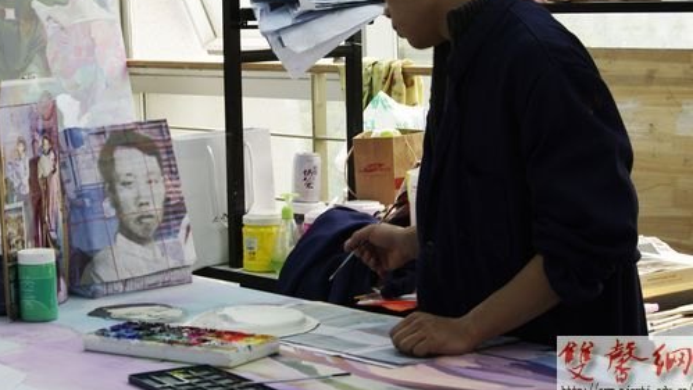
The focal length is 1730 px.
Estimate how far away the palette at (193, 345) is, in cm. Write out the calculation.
Opposite edges: (88, 333), (274, 354)
True size ~ 26.7 cm
Apparent size = sqrt((274 - 88)**2 + (354 - 333)**2) = 187 px
Distance = focal length * true size / apparent size = 1730 * 26.7 / 187 = 247.0 cm
